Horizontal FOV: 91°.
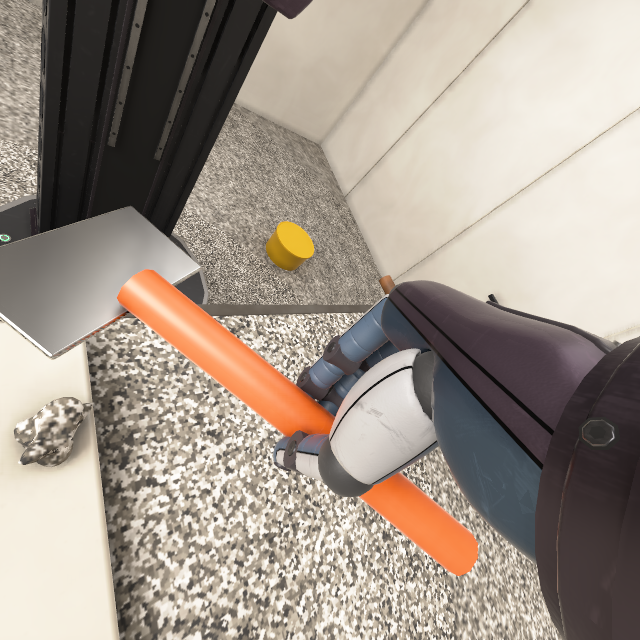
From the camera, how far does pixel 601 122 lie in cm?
138.1

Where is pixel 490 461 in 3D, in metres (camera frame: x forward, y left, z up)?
(0.053, -0.029, -0.024)

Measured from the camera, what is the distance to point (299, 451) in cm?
11.2

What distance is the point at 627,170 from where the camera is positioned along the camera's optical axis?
1327 millimetres

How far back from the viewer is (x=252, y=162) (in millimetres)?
1885

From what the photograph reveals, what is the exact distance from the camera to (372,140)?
2251 mm

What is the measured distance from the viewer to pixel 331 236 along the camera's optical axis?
2.058 meters

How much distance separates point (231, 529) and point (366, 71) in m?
2.744

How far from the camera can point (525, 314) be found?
7.4cm

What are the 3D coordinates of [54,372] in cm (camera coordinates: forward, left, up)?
(19.7, 16.6, -3.3)

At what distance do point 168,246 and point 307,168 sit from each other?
237.6 cm

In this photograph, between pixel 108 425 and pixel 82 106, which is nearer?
pixel 108 425

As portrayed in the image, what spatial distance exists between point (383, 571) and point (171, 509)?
0.210 metres

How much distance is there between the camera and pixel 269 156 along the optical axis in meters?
2.038

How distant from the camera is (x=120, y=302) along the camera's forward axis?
0.132 m

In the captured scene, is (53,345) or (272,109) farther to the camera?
(272,109)

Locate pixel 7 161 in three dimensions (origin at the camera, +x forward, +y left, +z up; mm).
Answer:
(1017, 1010, 512)

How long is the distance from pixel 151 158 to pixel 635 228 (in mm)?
1794

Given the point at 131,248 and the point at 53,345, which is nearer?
the point at 53,345

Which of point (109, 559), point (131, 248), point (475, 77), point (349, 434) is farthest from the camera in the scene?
point (475, 77)

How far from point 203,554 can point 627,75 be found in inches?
83.49

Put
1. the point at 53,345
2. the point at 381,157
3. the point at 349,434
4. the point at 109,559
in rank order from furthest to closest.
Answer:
1. the point at 381,157
2. the point at 109,559
3. the point at 53,345
4. the point at 349,434

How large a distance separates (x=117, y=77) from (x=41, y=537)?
0.611 m
